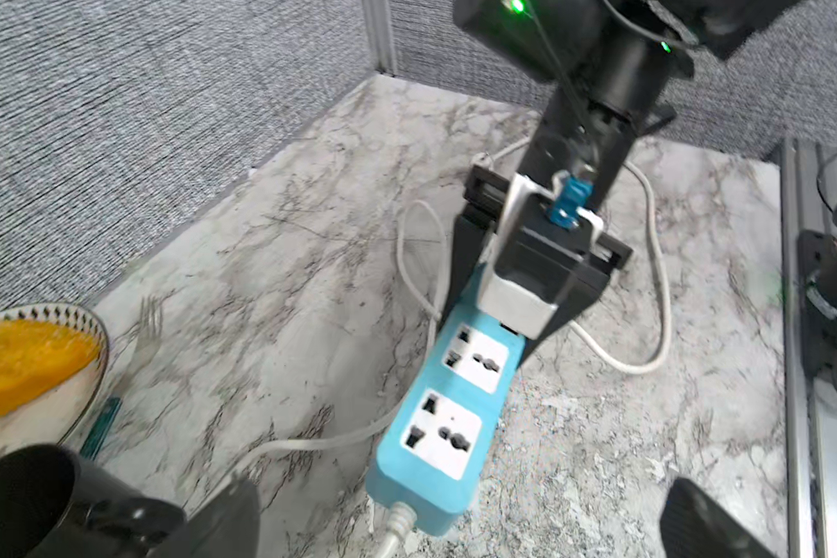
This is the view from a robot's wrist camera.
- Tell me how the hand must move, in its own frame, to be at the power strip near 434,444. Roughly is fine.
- 7 millimetres left, 74 millimetres down and 77 millimetres forward.
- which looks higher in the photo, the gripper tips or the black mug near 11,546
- The gripper tips.
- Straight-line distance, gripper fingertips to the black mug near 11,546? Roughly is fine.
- 381 millimetres.
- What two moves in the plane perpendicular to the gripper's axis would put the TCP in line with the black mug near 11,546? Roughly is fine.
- 298 millimetres left and 207 millimetres down.
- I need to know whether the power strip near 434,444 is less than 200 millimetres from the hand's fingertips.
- Yes.
